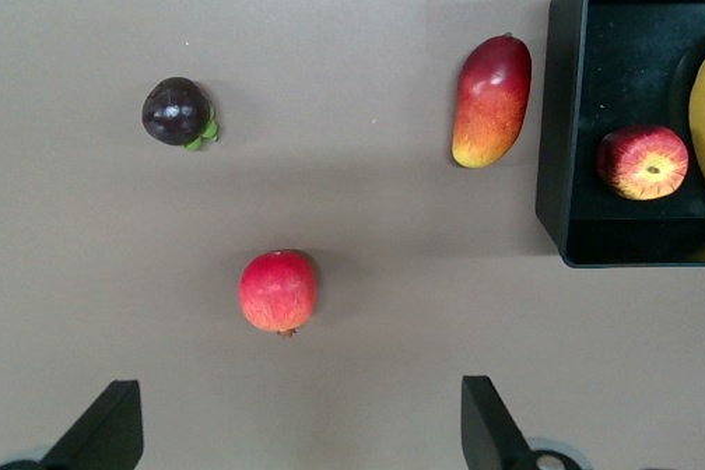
Given the pomegranate, is the box at (558, 123) left or right of it in the image? -> Right.
With the pomegranate as the reference, is the box at (558, 123) down or up on screen? -> Up.
Is the width of the pomegranate over 1.3 in? (yes/no) -> Yes.
